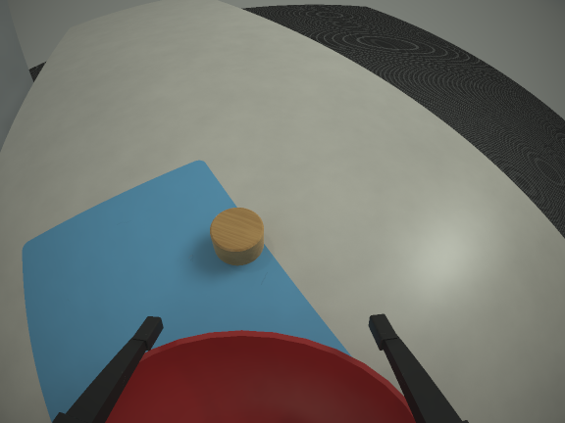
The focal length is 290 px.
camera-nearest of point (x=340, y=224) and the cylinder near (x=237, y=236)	The cylinder near (x=237, y=236).
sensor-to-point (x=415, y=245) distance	0.232 meters.
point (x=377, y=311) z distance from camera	0.194 meters.
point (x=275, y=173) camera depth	0.279 meters.
